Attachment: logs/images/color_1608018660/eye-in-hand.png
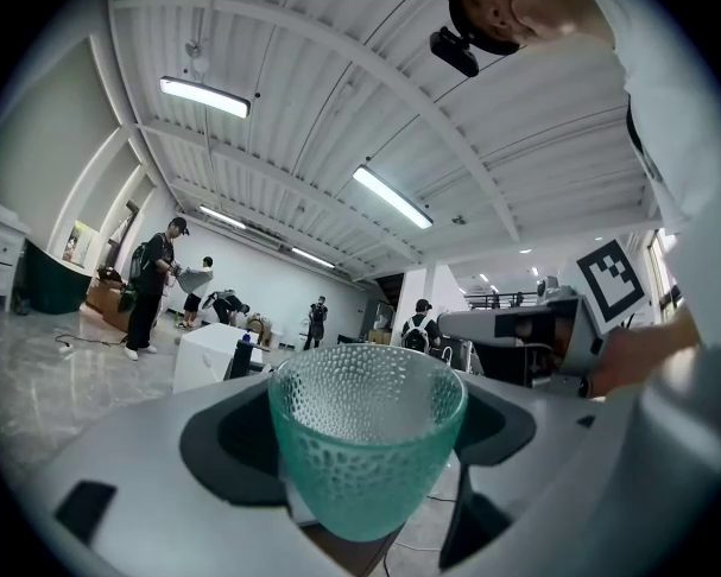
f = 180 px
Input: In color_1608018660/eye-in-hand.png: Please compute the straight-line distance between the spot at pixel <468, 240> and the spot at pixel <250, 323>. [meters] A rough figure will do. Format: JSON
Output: {"answer_m": 4.9}
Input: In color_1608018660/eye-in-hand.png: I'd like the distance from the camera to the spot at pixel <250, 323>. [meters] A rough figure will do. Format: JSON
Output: {"answer_m": 3.9}
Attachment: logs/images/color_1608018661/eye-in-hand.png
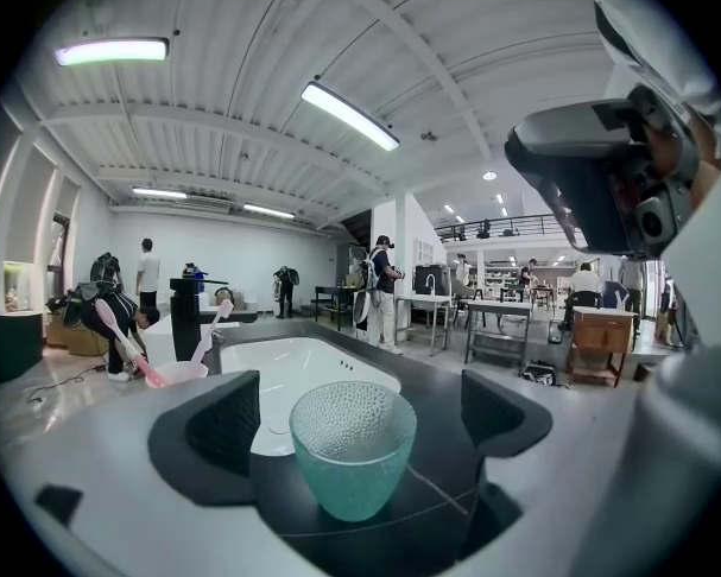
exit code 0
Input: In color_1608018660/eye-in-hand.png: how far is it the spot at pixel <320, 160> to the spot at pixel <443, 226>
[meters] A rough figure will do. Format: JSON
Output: {"answer_m": 2.0}
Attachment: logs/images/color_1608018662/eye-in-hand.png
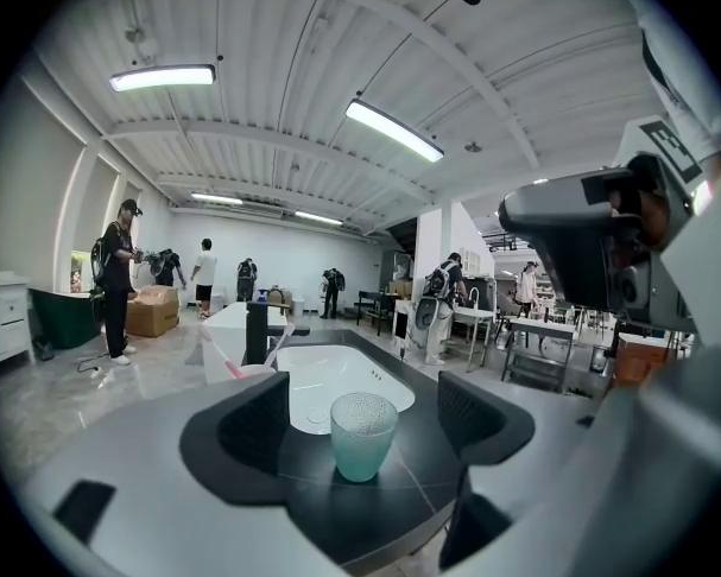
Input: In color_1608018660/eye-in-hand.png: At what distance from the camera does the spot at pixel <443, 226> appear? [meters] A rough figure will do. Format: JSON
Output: {"answer_m": 2.6}
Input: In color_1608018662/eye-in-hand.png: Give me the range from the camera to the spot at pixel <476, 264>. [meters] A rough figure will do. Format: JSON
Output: {"answer_m": 4.4}
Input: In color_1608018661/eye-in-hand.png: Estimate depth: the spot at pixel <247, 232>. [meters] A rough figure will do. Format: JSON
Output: {"answer_m": 3.9}
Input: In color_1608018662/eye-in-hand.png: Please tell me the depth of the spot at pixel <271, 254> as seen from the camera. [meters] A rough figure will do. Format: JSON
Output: {"answer_m": 4.2}
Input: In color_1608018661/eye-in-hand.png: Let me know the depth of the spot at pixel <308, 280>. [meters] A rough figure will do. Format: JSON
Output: {"answer_m": 4.9}
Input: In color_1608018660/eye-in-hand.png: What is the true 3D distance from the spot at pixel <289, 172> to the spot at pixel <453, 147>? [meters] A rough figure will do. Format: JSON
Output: {"answer_m": 2.2}
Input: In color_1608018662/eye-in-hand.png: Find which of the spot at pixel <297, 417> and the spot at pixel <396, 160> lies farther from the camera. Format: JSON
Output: {"answer": "spot at pixel <396, 160>"}
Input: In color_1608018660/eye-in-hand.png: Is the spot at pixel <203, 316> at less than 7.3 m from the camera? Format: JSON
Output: {"answer": true}
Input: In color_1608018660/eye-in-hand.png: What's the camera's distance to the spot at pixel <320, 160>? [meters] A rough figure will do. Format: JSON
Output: {"answer_m": 2.0}
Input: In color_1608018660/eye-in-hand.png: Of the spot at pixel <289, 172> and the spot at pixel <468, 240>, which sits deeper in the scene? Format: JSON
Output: {"answer": "spot at pixel <468, 240>"}
